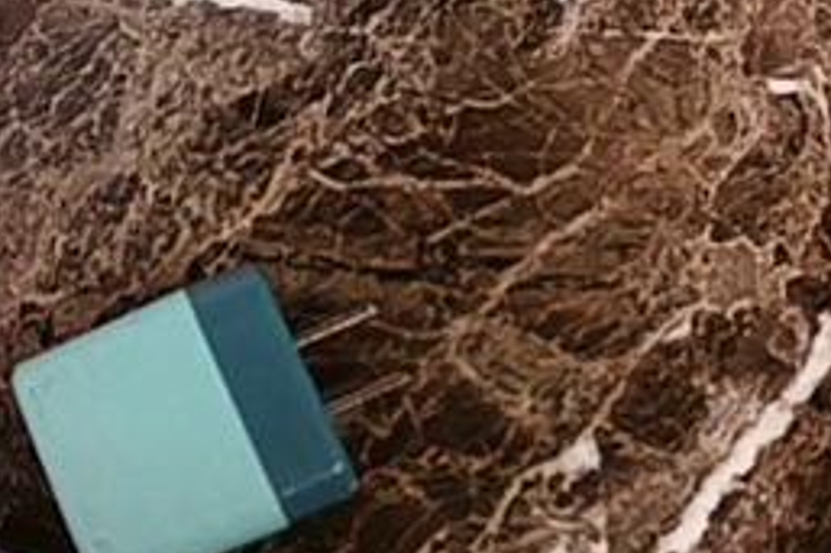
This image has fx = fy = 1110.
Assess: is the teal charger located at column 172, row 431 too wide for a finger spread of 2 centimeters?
yep
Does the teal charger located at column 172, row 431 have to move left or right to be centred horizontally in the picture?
right
